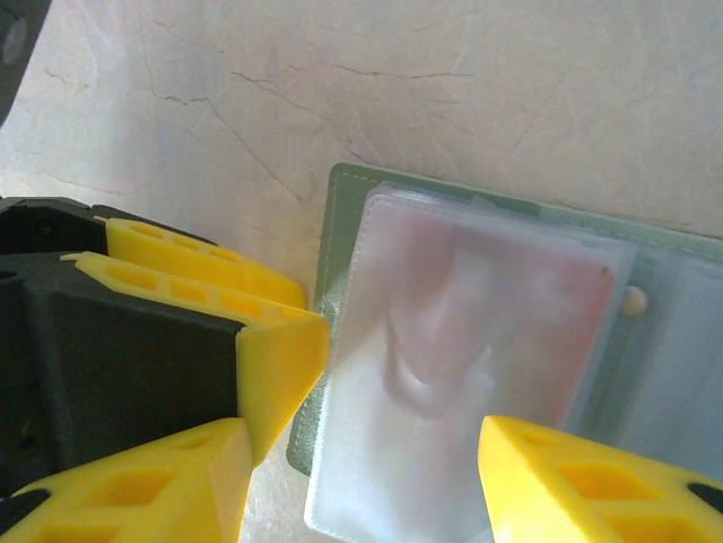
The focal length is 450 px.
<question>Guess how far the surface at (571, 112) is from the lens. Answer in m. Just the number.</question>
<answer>0.098</answer>
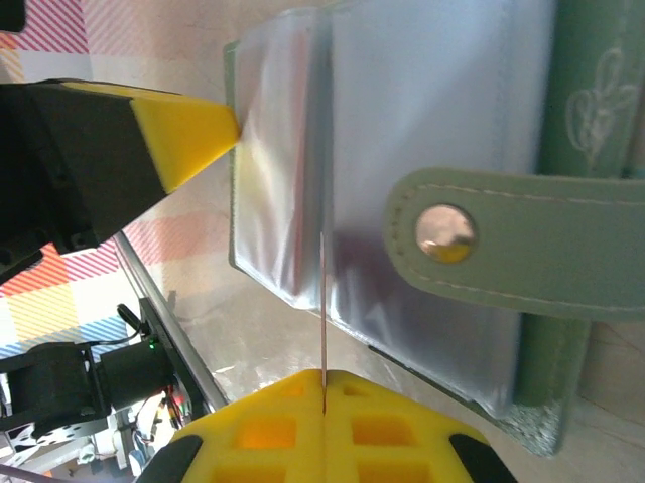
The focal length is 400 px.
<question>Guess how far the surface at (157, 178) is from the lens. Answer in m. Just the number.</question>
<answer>0.149</answer>
